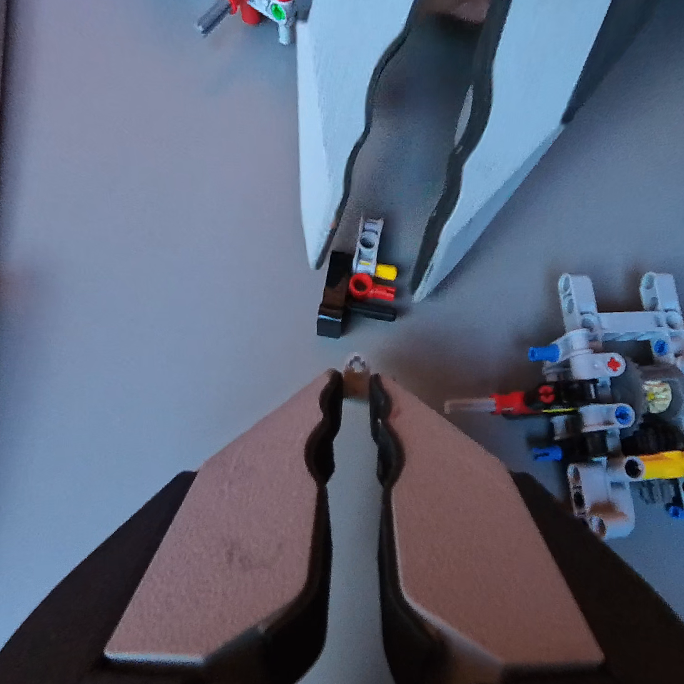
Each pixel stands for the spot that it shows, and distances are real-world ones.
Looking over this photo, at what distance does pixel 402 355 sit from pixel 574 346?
0.055m

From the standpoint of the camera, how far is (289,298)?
180mm

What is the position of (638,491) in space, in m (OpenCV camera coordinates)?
(0.104, 0.054, 0.167)

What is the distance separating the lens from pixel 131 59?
207mm

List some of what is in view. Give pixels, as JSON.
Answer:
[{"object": "small grey pin", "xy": [354, 366]}]

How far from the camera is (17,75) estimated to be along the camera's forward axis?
0.200m

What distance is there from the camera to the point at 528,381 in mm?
178

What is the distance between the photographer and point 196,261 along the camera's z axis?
18.1cm

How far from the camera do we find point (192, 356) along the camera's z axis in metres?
0.169

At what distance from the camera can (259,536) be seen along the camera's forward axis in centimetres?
7.8

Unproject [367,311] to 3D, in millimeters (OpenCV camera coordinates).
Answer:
(9, -8, 175)

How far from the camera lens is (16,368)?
0.532ft
